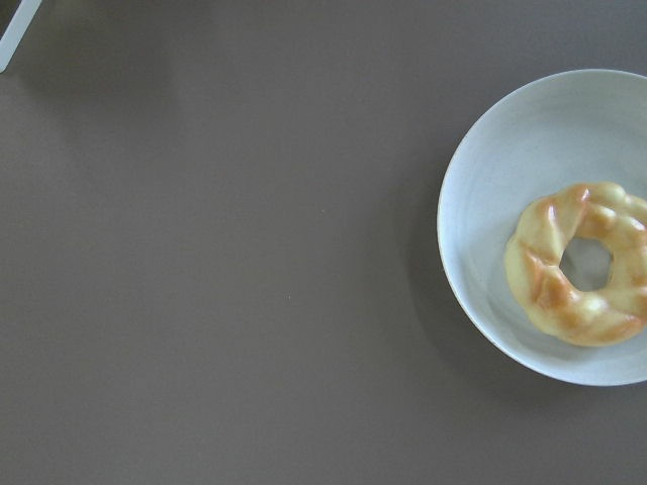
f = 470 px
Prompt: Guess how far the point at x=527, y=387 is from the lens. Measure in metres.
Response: About 0.310 metres.

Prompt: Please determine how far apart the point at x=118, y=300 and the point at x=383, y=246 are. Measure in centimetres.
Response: About 18.8 centimetres.

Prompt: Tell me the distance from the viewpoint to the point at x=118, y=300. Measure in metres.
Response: About 0.328 metres.

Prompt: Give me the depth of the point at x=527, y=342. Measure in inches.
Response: About 11.8 inches.

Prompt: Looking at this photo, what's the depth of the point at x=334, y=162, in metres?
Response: About 0.327 metres.

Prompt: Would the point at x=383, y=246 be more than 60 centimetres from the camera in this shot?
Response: No.

